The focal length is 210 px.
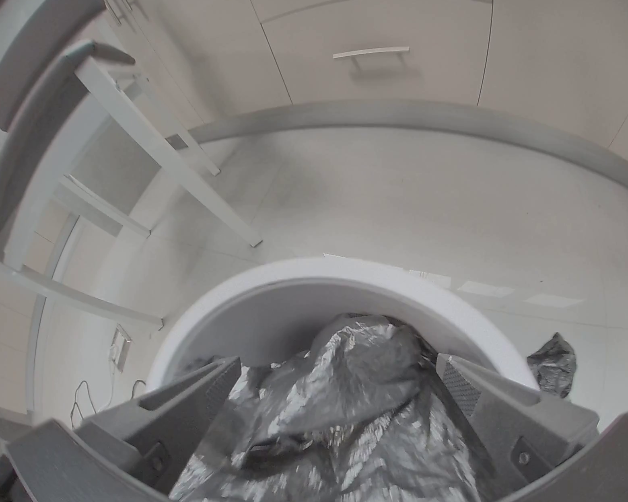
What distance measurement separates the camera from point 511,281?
255mm

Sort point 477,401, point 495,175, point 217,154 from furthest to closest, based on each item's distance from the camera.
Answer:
point 217,154
point 495,175
point 477,401

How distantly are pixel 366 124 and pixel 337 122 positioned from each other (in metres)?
0.089

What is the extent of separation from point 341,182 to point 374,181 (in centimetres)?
7.5

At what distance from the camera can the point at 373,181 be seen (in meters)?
0.435

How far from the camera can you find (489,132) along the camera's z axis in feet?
1.246

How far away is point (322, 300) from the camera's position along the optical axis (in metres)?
0.118

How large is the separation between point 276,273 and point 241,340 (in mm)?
70

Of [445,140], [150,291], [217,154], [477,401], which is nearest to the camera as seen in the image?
[477,401]

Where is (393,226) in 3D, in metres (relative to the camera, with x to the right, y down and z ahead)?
(0.148, -0.047, 0.371)

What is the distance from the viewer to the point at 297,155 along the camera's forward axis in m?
0.559

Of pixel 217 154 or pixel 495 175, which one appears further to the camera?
pixel 217 154

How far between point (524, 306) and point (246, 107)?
32.34 inches

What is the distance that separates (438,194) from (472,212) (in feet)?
0.250

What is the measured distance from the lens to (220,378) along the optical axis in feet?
0.243

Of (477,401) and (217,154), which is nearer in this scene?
(477,401)

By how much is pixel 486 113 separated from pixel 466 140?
8.9cm

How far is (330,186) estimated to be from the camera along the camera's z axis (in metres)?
0.465

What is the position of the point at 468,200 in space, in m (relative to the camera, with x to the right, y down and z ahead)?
(0.306, -0.102, 0.343)

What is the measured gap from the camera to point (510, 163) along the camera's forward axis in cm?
34.6

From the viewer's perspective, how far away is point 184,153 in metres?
0.861

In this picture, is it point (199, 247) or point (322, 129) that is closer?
point (199, 247)

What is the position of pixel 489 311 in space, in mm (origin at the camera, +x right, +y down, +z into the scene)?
(274, 95, 252)
